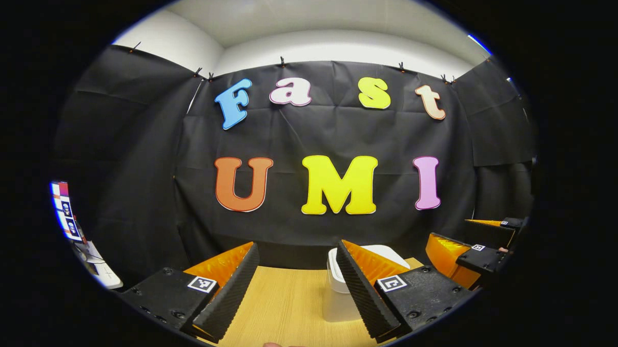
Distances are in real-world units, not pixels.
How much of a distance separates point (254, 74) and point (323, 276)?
126.4cm

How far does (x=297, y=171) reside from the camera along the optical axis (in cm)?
66.7

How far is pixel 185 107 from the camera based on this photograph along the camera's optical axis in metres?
0.718

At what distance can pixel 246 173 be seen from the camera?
677 millimetres

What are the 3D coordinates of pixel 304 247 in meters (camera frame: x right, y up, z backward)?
(-0.016, -0.353, -0.618)

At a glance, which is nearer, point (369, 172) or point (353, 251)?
point (353, 251)

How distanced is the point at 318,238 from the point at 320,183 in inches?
10.15

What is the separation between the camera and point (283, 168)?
673mm

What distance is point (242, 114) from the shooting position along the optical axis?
2.432ft

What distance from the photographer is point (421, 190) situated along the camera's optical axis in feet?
1.936

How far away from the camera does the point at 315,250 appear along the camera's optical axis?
24.26 inches

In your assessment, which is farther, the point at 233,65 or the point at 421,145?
the point at 233,65

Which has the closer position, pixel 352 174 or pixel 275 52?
pixel 352 174

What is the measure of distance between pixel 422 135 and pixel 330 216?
60.4 cm

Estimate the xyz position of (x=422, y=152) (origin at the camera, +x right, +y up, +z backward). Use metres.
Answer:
(0.523, 0.108, -0.609)

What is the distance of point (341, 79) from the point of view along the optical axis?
0.732 meters

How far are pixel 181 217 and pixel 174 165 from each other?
12.86 inches
